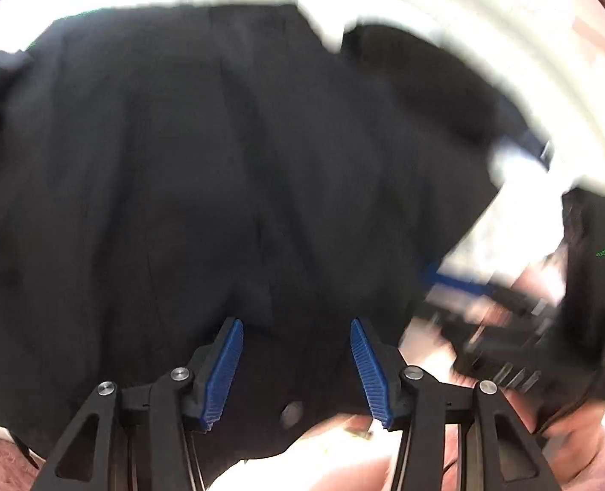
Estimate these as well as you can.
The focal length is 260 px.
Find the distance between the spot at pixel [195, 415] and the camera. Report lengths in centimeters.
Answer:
6.4
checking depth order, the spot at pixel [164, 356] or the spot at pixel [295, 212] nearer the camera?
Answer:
spot at pixel [164, 356]
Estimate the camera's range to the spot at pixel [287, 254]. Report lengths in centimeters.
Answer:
16.9
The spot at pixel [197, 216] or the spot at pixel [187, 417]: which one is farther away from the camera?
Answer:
spot at pixel [197, 216]
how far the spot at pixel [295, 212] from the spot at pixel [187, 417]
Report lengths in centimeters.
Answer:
13.5
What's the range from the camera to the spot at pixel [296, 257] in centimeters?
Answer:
17.0
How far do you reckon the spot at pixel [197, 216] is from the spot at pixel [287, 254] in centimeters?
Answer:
6.2
